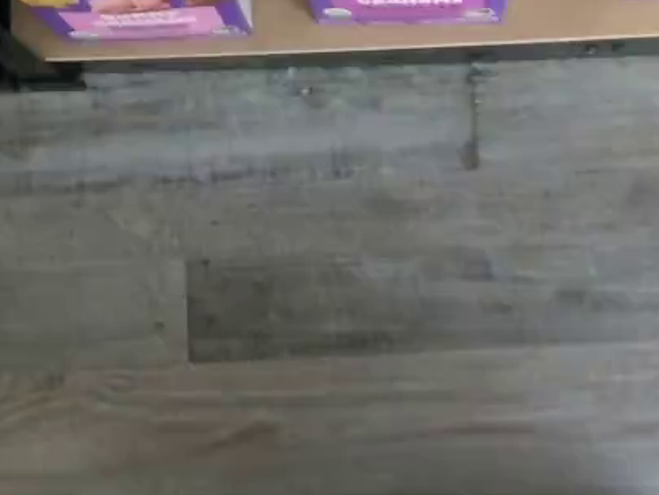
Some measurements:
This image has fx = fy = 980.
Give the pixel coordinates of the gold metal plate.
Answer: no gold metal plate in this image
Measure how far the spot at pixel (x=91, y=466) and the grey floor at (x=326, y=328) are from each other.
Answer: roughly 21.6 centimeters
